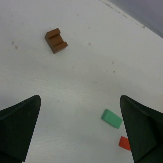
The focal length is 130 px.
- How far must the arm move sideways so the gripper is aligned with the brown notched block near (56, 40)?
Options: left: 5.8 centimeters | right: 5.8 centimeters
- left: 5.8 centimeters
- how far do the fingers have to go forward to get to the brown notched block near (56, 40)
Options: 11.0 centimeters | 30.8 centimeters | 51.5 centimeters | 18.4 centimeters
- 18.4 centimeters
